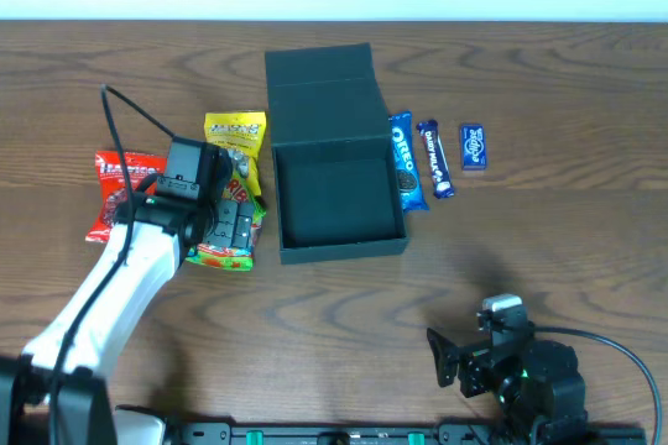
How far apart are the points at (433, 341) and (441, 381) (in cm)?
6.1
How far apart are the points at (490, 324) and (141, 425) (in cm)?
49.1
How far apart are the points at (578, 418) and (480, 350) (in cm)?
14.0
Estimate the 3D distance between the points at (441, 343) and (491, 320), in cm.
11.8
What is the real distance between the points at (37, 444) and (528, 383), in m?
0.479
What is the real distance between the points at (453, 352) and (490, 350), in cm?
4.7
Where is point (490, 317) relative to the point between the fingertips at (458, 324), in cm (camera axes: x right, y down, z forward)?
4.7, -1.0, 0.4
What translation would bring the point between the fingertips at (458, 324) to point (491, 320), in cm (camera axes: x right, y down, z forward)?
4.9, -0.5, 0.3
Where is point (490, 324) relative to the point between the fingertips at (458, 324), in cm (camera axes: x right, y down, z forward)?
4.9, 0.1, 0.8
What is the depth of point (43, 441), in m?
0.439
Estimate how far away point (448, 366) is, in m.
0.721
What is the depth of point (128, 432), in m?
0.580
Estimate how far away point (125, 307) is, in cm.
48.9
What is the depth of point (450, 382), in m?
0.749
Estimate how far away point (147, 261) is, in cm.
52.7
